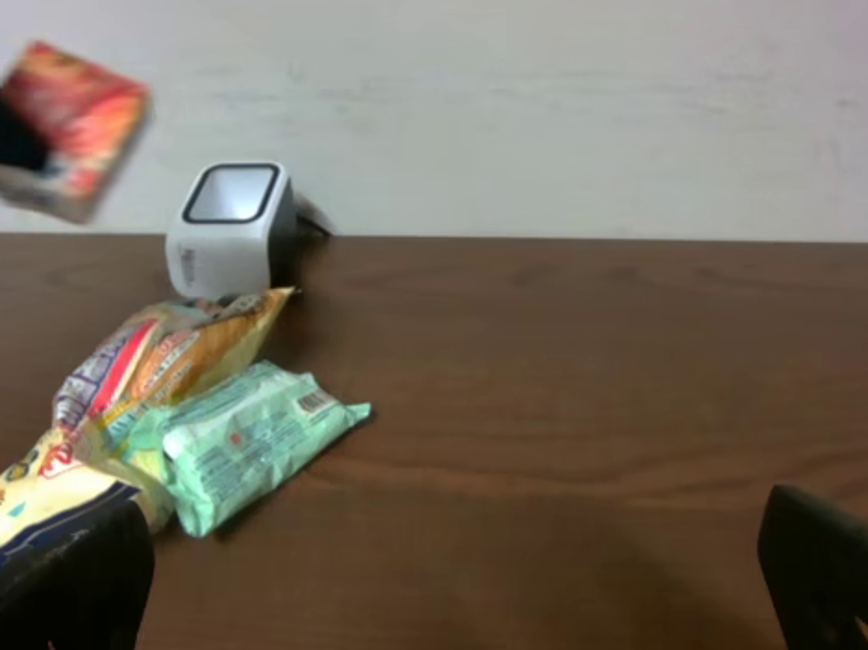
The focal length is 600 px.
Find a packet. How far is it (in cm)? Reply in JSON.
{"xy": [245, 434], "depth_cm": 31.5}
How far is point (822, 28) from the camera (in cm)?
49.2
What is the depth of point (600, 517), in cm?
30.0
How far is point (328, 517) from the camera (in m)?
0.306
